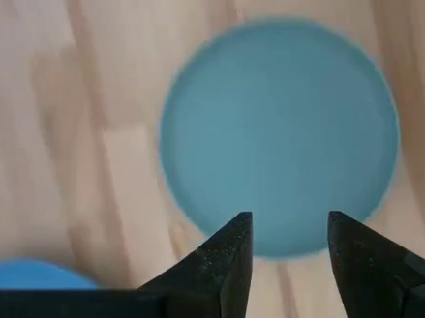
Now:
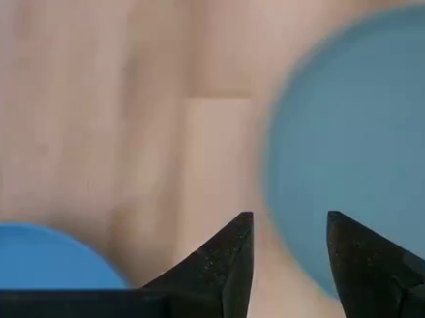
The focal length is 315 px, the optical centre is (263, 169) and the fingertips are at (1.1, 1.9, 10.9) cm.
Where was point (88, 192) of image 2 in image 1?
[45, 223]
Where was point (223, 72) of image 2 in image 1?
[120, 108]
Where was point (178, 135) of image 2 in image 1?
[101, 164]
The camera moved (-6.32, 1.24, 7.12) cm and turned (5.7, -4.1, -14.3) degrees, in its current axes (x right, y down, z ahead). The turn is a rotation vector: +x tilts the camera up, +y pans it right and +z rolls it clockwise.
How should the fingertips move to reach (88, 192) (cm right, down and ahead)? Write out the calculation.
In image 1: (45, 223)
Lens distortion: small, but the parallax is too slight for a reliable depth
Depth ~ 22.0 cm
Right of the camera = (x - centre x) * depth / focal length = (88 - 263) * 22.0 / 315 = -12.2 cm
Down from the camera = (y - centre y) * depth / focal length = (192 - 169) * 22.0 / 315 = 1.6 cm
Offset = (right, down, depth) - fingertips = (-12.2, 1.6, 22.0) - (1.1, 1.9, 10.9) = (-13.3, -0.3, 11.1) cm
Between the fingers? no
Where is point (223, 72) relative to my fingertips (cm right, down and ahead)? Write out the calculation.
In image 1: (120, 108)
Lens distortion: small
Corrected for the turn = (120, 108) rotated by (-5.7, 4.1, 14.3) degrees = (163, 112)
Shift in x = 163 - 223 = -60 px
Pixels from centre = 163 - 263 = -100 px
Depth = (focal length * move right - pixels from centre * move ahead) / shift = (315 * (-6.32) - (-100) * 7.12) / (-60) = (-1990.8 - (-712)) / (-60) = -1278.8 / (-60) = 21.3 cm
Right of the camera = (x - centre x) * depth / focal length = (223 - 263) * 21.3 / 315 = -2.7 cm
Down from the camera = (y - centre y) * depth / focal length = (72 - 169) * 21.3 / 315 = -6.6 cm
Offset = (right, down, depth) - fingertips = (-2.7, -6.6, 21.3) - (1.1, 1.9, 10.9) = (-3.8, -8.5, 10.4) cm
Between the fingers? no
